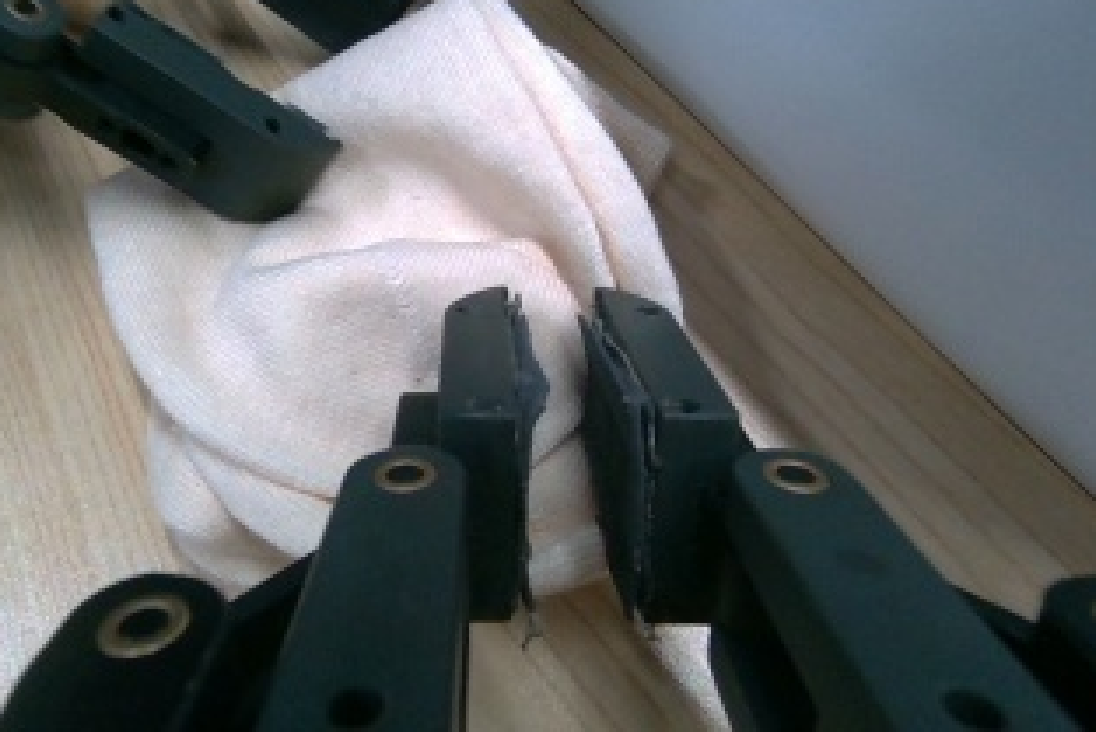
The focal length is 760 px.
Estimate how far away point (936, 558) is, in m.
0.103
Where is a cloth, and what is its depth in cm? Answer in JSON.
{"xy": [477, 194], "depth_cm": 10.6}
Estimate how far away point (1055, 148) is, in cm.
7.8
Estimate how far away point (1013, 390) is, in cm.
10.5
